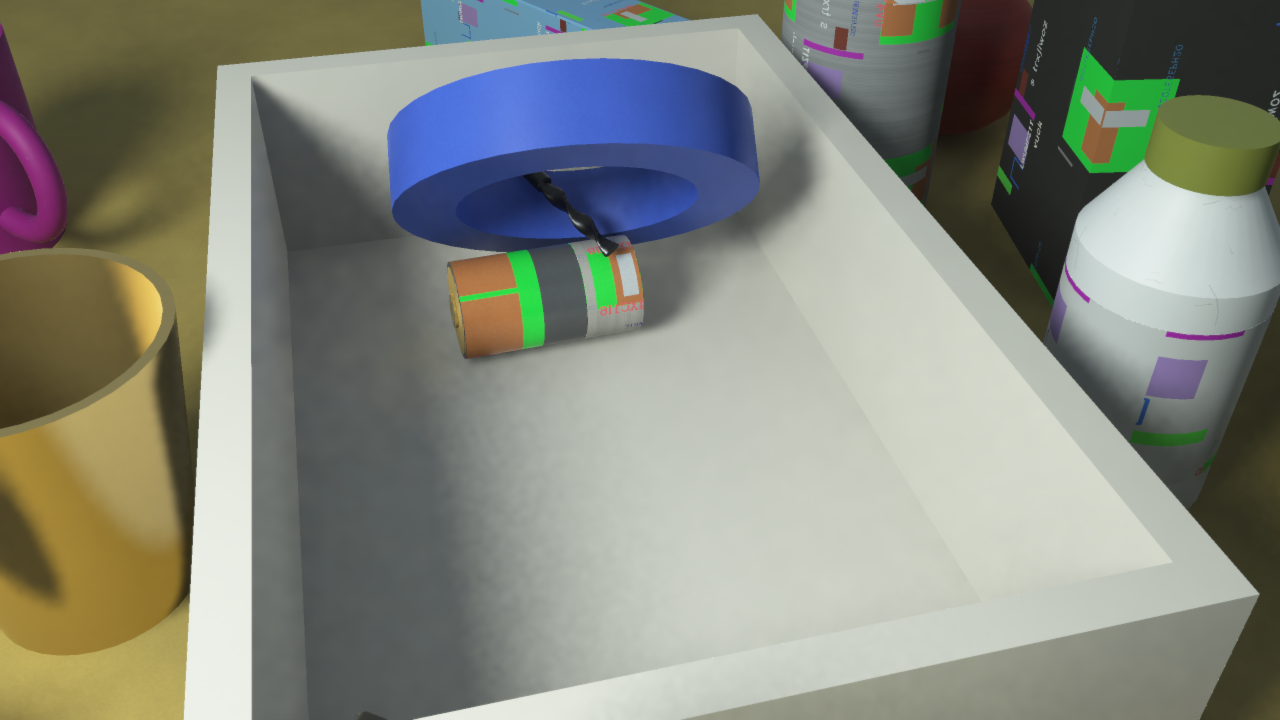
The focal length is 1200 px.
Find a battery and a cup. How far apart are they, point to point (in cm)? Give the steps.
Battery: at (544, 296), depth ≈ 39.1 cm
Cup: at (93, 455), depth ≈ 27.0 cm
Offset across the image ≈ 10.1 cm
Depth offset = 39.1 − 27.0 = 12.1 cm
Distance = √(offset across the image² + depth offset²) = √(10.1² + 12.1²) = 15.8 cm
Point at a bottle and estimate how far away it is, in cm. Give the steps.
Position in the image: (1175, 285)
Edge pixels: (1069, 246), (1267, 326)
Apparent size = √((1267 − 1069)² + (326 − 246)²) = 214 px
True size ≈ 5.3 cm
Depth = focal length × true size / apparent size = 1200 × 5.3 / 214 = 29.7 cm
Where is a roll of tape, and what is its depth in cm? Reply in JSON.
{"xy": [572, 132], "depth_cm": 31.9}
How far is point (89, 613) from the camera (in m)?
0.301
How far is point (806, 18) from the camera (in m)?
0.426
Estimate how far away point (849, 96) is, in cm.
43.1
